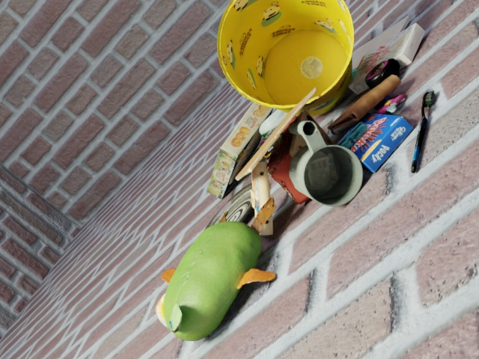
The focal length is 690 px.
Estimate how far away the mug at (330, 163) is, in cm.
96.4
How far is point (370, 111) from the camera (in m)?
1.143
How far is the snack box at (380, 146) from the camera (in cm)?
100.6
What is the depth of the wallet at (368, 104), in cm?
110.1
